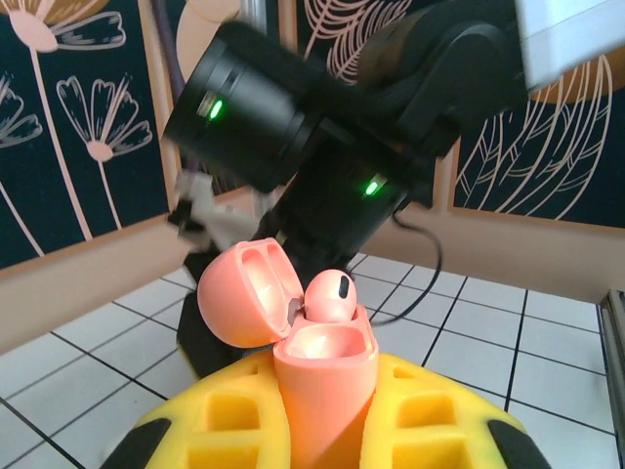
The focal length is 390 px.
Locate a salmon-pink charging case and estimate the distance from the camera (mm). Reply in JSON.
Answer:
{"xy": [324, 390], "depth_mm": 69}

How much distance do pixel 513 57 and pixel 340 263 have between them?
0.132 meters

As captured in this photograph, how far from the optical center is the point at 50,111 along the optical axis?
1.764ft

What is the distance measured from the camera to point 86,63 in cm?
57.0

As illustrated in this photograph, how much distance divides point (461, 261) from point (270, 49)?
2.302 ft

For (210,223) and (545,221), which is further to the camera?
(545,221)

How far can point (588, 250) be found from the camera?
26.07 inches

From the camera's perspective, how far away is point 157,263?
0.739m

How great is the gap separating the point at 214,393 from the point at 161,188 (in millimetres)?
712

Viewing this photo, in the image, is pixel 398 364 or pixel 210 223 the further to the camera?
pixel 210 223

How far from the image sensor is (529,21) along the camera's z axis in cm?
17.4

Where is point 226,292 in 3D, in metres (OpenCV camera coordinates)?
(-0.016, 0.011, 0.075)

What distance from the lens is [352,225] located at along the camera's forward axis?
200 millimetres

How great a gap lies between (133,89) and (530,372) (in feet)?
2.372

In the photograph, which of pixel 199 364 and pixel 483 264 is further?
pixel 483 264

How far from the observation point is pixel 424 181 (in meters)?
0.204

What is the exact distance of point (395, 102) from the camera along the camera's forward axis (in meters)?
0.172

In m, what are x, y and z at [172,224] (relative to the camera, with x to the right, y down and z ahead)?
(-0.101, -0.009, 0.281)
